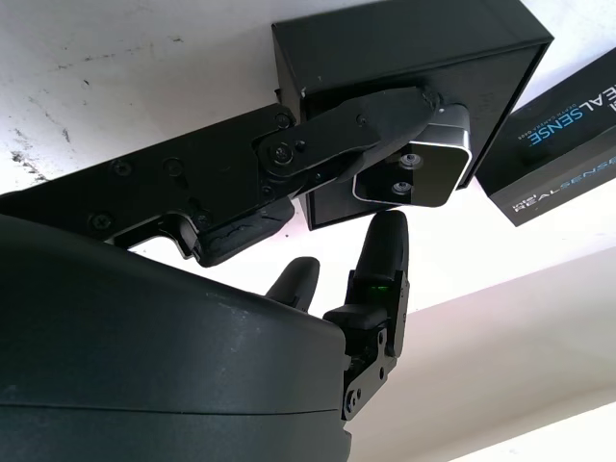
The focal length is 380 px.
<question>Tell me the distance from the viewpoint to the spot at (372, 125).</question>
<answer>4.0 in</answer>
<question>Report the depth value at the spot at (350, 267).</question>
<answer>15.0 in</answer>
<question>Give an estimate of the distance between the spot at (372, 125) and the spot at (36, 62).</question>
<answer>4.2 in</answer>
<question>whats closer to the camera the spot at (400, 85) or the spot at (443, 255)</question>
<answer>the spot at (400, 85)</answer>
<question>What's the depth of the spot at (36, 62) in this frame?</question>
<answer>4.7 in</answer>
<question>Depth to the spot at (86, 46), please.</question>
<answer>4.7 in</answer>
